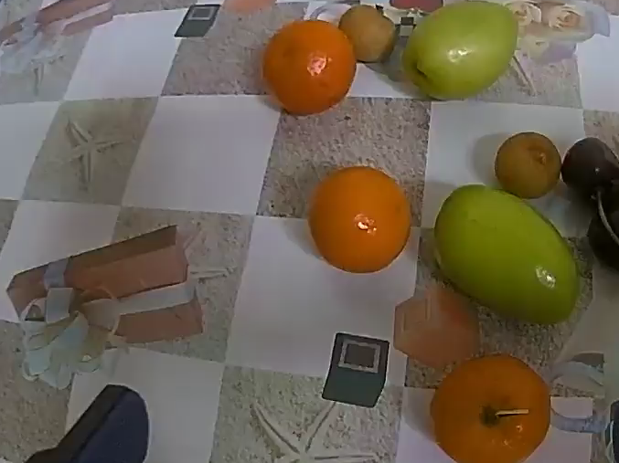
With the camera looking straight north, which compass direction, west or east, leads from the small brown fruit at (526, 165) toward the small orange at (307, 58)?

west

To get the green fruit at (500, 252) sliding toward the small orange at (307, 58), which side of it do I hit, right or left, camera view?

right

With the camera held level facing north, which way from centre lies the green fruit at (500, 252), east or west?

east

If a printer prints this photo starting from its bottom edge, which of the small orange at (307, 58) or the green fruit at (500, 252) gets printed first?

the green fruit

